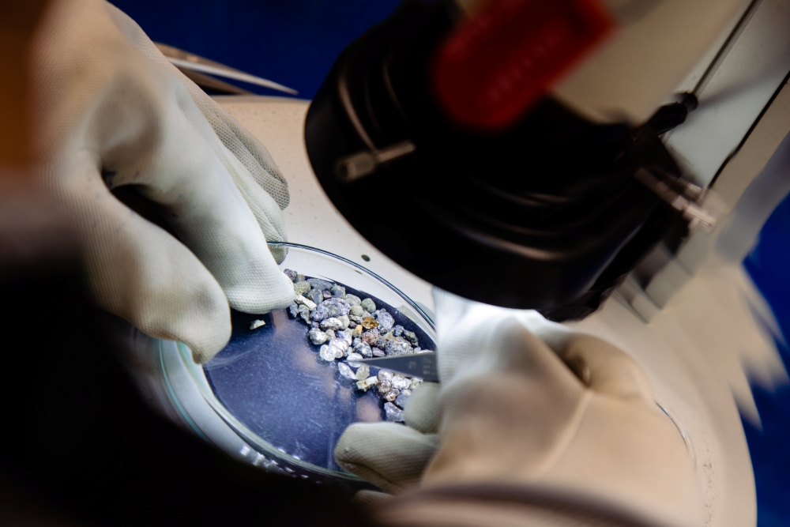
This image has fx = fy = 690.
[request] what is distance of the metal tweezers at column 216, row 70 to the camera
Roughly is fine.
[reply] 35 cm
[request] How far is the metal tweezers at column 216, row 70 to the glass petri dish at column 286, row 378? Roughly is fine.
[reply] 20 cm
